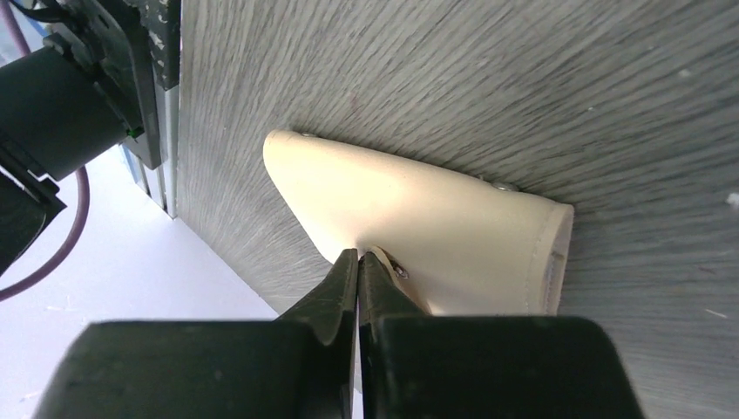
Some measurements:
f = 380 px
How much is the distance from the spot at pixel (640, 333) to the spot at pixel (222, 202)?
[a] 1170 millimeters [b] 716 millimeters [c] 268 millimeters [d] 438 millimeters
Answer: [c] 268 millimeters
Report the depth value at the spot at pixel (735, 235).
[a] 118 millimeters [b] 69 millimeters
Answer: [b] 69 millimeters
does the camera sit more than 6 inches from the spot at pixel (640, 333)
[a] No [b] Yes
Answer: [a] No
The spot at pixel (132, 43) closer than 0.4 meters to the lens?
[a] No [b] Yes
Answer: [b] Yes
